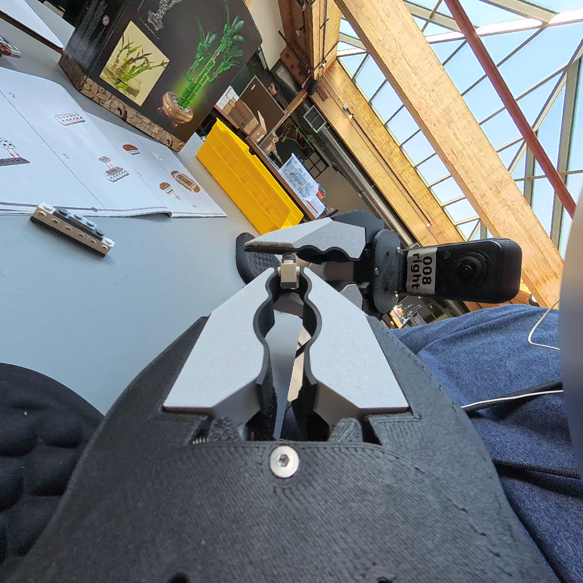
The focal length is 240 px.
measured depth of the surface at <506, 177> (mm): 3896
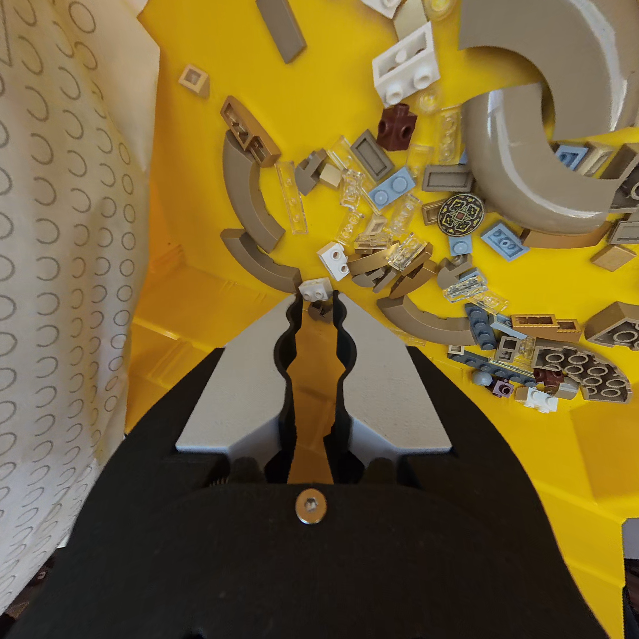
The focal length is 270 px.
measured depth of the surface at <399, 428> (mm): 68
